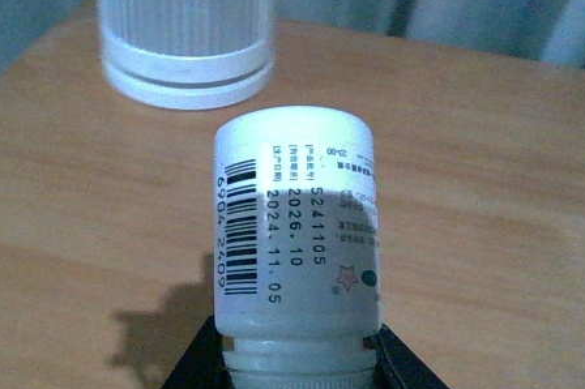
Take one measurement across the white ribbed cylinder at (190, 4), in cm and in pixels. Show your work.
Real size ≈ 11.1 cm
Edge pixels: (99, 6), (271, 4)
Size in pixels = √((271 − 99)² + (6 − 4)²) = 172 px
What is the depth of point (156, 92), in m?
0.343
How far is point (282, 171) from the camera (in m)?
0.088
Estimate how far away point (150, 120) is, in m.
0.338
